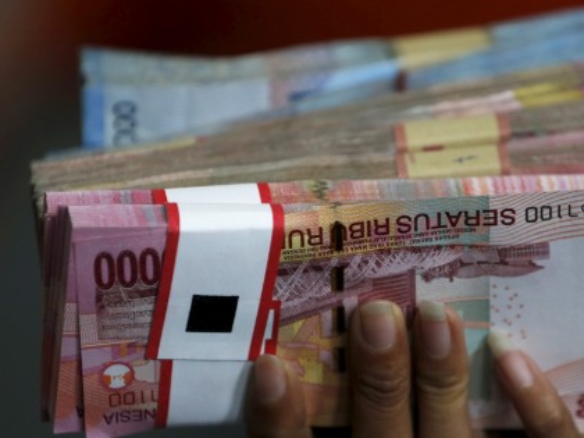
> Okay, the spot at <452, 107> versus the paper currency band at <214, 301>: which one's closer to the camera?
It's the paper currency band at <214, 301>.
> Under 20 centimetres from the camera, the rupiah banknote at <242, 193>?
No
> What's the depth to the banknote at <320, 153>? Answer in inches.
Close to 15.8 inches.
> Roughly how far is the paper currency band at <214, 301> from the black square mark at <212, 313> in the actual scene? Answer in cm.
That's roughly 0.4 centimetres.
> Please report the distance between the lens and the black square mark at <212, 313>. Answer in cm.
Estimated at 37.0 centimetres.
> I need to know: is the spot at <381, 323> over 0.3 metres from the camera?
Yes
